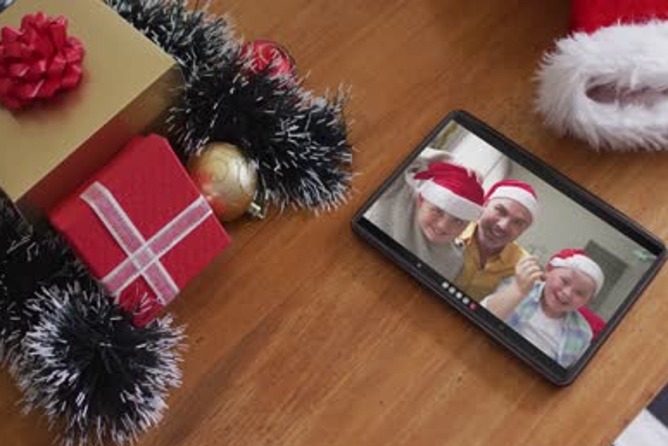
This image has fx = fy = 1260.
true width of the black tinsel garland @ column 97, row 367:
11.2 cm
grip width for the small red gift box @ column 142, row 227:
11.6 cm
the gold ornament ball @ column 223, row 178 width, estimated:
6.5 cm
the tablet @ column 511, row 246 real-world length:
22.7 cm
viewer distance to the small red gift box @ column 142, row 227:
101.5 cm
